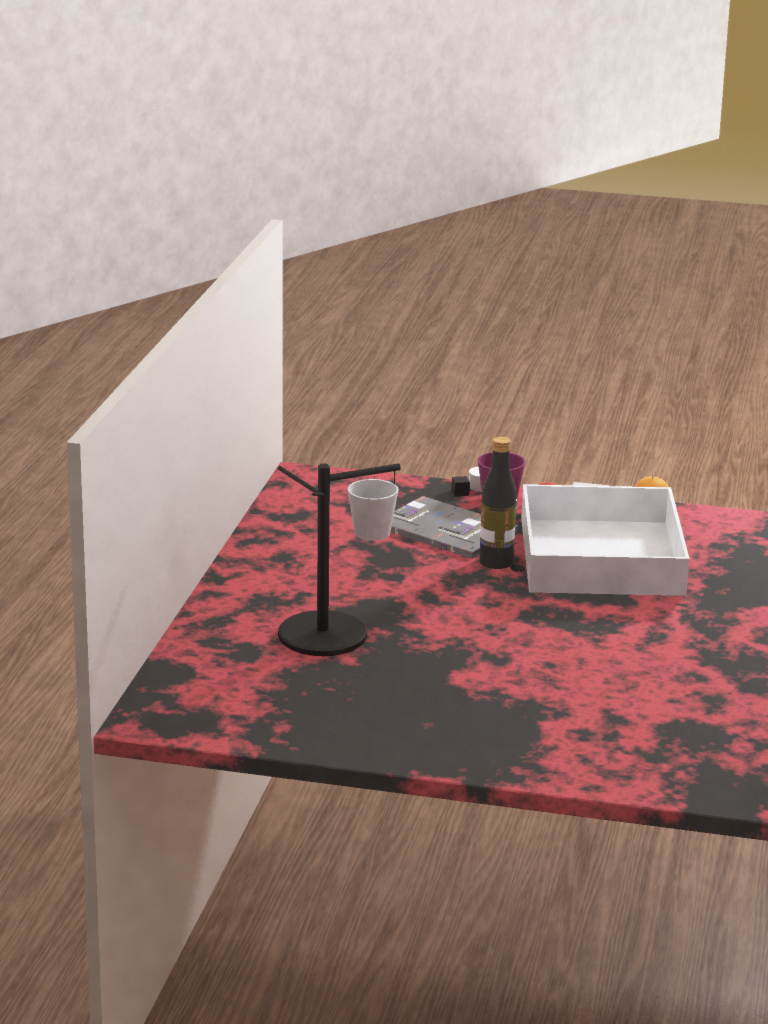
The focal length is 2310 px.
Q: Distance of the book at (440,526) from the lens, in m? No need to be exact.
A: 4.2
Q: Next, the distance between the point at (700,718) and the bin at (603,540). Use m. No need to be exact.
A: 0.7
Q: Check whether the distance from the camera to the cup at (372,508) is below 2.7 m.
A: no
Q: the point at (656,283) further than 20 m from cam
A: no
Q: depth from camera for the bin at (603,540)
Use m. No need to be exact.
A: 4.1
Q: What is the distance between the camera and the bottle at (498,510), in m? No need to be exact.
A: 4.0
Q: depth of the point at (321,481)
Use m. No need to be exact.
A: 3.7
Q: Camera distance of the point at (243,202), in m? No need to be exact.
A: 7.6
